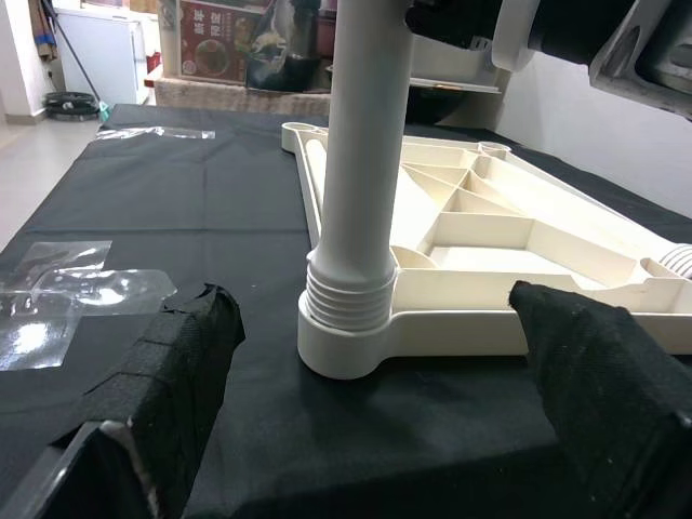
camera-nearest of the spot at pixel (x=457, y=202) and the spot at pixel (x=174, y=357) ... the spot at pixel (x=174, y=357)
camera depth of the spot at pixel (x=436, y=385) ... 27.3 cm
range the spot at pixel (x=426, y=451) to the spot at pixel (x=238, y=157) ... 51.4 cm
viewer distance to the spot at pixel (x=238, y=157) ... 63.4 cm
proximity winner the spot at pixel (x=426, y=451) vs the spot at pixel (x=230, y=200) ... the spot at pixel (x=426, y=451)
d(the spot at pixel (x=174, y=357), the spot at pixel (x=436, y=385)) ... 22.8 cm
